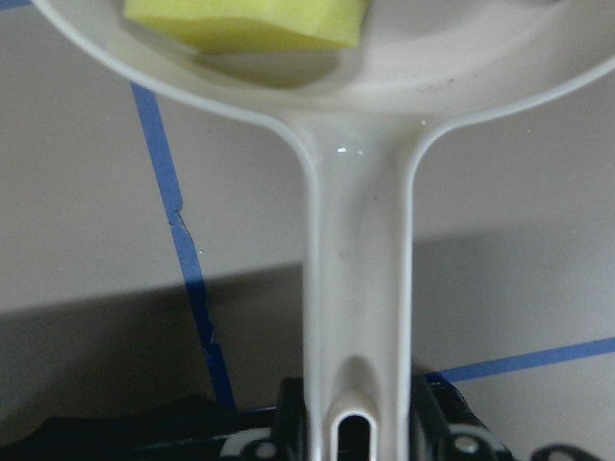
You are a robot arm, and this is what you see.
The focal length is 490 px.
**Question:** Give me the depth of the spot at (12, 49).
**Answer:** 22cm.

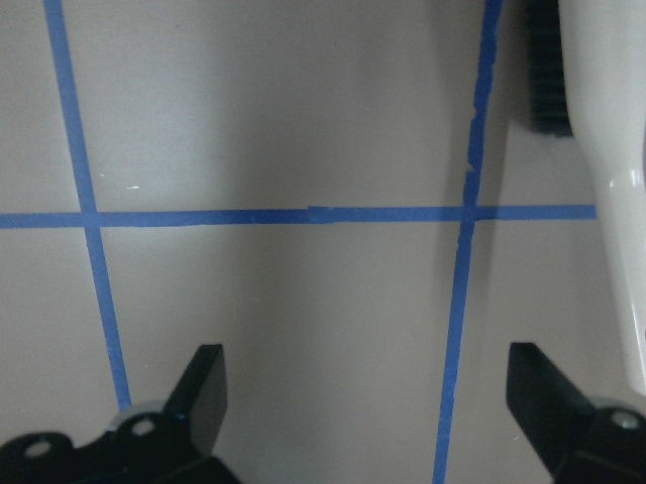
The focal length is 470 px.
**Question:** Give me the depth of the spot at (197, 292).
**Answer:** 32cm.

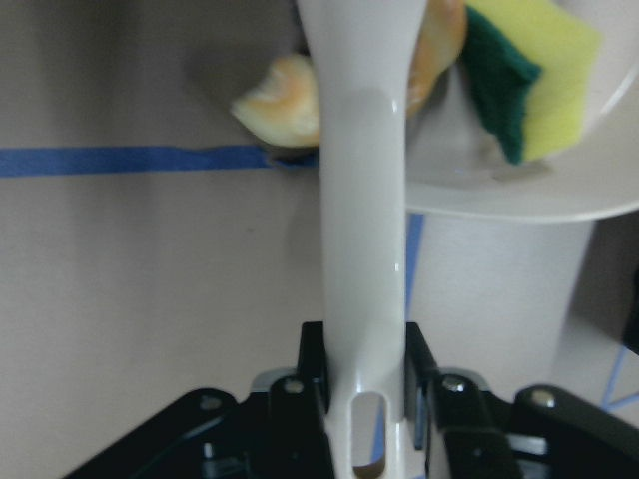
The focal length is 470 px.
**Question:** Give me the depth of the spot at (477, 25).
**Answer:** 20cm.

